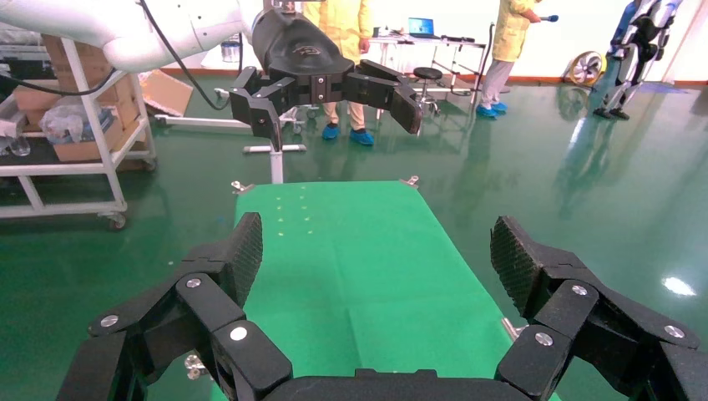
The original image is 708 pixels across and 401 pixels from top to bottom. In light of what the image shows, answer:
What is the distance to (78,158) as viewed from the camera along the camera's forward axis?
1.780 metres

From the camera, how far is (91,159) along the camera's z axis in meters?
1.802

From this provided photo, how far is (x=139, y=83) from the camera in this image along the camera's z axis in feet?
7.657
